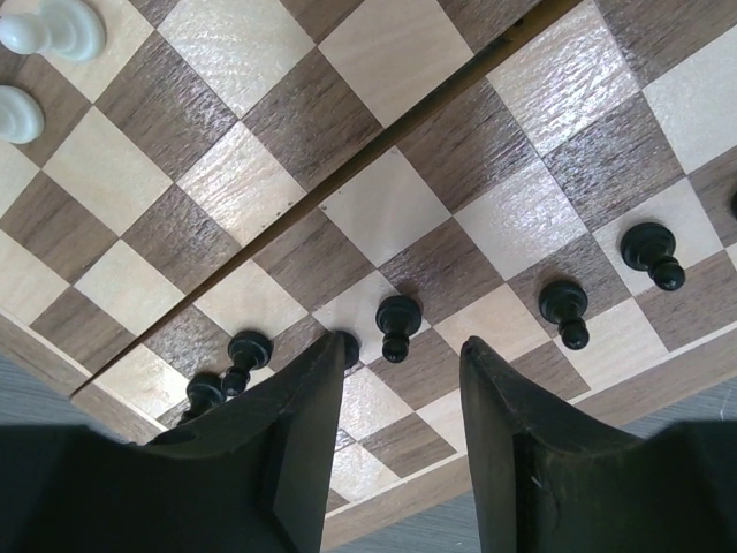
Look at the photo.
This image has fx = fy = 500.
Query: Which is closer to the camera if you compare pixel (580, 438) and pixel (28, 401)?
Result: Pixel (580, 438) is closer to the camera.
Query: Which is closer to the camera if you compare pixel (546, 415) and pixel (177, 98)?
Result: Pixel (546, 415) is closer to the camera.
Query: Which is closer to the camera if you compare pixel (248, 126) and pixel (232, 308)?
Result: Pixel (248, 126) is closer to the camera.
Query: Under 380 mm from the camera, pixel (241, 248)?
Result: yes
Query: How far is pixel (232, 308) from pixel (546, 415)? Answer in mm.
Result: 126 mm or so.
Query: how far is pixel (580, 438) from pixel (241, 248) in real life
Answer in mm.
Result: Approximately 125 mm.
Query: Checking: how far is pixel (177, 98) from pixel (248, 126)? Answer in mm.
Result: I'd say 20 mm.
